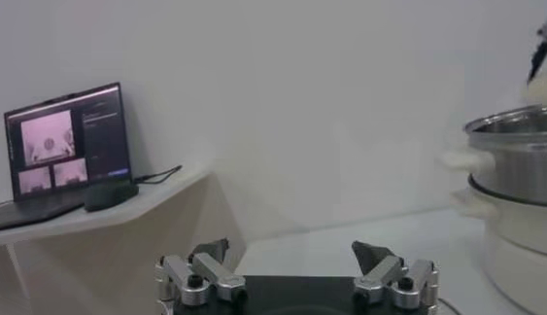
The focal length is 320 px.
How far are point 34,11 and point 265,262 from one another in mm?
872

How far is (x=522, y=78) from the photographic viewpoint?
67.1 cm

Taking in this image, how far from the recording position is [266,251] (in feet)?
2.389

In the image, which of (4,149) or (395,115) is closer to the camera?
(395,115)

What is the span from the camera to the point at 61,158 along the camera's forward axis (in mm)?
834

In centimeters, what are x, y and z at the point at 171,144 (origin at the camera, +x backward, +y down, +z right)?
(-83.0, -3.3, -26.3)

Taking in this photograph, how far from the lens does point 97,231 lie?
2.950ft

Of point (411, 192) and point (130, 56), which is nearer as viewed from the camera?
point (411, 192)

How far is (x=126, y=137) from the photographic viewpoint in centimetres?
80.1

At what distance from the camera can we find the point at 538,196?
32.2 cm

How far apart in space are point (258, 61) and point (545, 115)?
1.820 feet

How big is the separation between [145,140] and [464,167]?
2.408 ft

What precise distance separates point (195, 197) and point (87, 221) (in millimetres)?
345

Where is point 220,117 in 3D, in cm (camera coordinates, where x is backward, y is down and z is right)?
(-79.7, -9.9, -13.2)

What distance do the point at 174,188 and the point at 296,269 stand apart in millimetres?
290

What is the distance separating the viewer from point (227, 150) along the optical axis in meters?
0.804

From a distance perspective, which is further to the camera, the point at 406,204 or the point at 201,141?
the point at 201,141

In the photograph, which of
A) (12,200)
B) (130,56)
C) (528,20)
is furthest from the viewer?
(12,200)

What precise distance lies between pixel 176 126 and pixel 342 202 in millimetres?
457

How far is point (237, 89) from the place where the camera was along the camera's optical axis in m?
0.781

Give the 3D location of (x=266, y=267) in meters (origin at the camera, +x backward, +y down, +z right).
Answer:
(-0.654, 0.228, -0.014)

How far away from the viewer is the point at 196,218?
0.844 metres

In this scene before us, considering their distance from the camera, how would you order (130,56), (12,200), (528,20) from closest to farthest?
(528,20) < (130,56) < (12,200)
